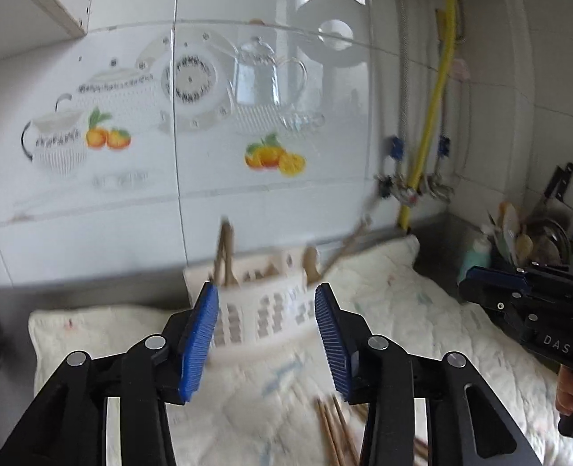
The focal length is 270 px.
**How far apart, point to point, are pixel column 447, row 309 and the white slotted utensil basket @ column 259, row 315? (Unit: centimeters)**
38 cm

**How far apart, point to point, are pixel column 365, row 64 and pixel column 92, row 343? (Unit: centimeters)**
66 cm

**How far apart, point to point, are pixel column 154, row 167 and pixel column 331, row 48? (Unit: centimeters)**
33 cm

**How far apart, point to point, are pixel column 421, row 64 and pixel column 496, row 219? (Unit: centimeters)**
39 cm

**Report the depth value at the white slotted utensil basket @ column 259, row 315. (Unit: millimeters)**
347 mm

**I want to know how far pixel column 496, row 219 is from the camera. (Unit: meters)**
0.51 m

